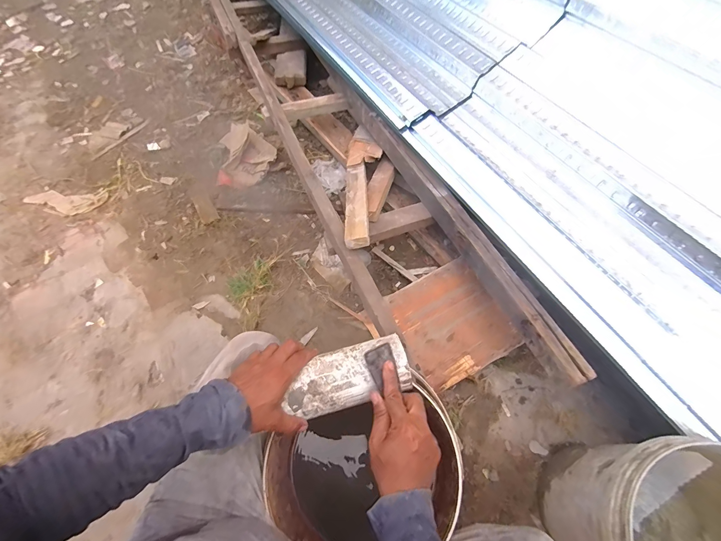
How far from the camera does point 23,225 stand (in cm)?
111.5

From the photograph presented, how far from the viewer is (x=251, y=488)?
0.48m

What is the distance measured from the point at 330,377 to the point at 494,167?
0.73 meters

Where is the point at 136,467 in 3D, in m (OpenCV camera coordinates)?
(-0.250, 0.220, 0.362)

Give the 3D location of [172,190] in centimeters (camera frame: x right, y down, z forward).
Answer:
(-69.9, -29.8, 120.3)

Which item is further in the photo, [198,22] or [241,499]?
[198,22]

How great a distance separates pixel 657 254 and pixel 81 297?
4.982 ft

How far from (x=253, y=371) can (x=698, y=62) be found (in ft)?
3.97

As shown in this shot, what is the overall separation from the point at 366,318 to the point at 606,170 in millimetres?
711

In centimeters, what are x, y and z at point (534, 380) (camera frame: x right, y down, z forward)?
(47.0, 29.6, 87.6)

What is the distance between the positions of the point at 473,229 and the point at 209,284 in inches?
31.78

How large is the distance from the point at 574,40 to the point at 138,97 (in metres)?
1.70

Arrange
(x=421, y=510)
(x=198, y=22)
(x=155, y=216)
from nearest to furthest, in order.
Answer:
(x=421, y=510)
(x=155, y=216)
(x=198, y=22)

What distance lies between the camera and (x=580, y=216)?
2.640 ft

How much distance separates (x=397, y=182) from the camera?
1.08 metres

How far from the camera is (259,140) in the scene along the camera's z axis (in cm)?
129.4

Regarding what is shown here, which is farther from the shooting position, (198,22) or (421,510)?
(198,22)

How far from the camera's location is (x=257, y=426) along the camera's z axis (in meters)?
0.42

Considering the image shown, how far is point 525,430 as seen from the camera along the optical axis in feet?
2.71

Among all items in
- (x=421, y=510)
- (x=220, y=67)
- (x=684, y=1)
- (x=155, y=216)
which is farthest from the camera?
(x=220, y=67)

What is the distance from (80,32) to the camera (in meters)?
1.72

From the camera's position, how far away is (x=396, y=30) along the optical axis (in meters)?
1.16

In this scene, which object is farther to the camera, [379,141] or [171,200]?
[171,200]
